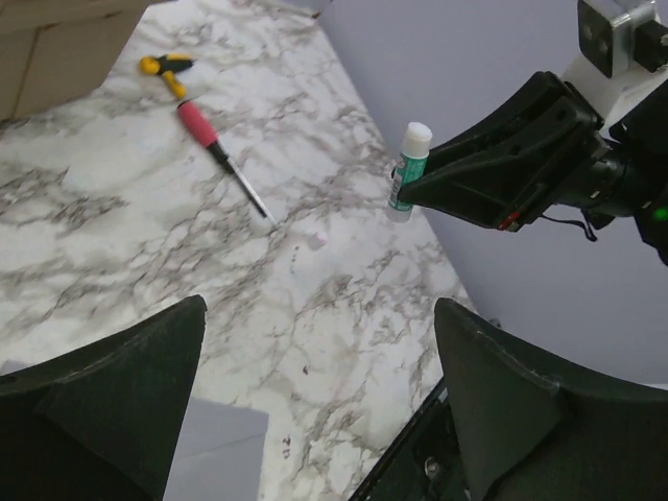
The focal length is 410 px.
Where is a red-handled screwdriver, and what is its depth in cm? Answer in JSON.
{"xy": [193, 120], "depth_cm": 47.6}
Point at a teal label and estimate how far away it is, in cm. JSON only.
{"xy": [409, 169], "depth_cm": 27.8}
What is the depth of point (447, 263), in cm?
80.7
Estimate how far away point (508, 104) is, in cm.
28.6
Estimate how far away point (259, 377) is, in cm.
42.2
